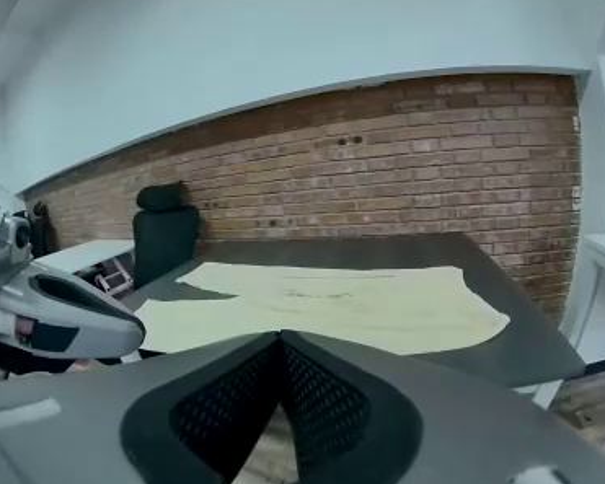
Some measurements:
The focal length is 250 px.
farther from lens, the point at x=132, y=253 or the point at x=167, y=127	the point at x=132, y=253
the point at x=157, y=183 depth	139 cm
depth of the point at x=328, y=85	86 cm
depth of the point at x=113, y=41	100 cm
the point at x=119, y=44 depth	100 cm
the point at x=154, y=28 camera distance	92 cm
